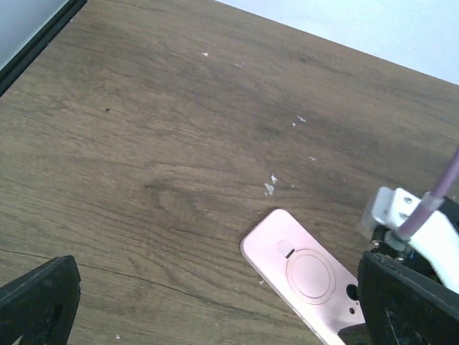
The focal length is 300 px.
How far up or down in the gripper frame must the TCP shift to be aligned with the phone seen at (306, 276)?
Down 16.8 cm.

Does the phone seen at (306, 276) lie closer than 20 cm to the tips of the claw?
No.

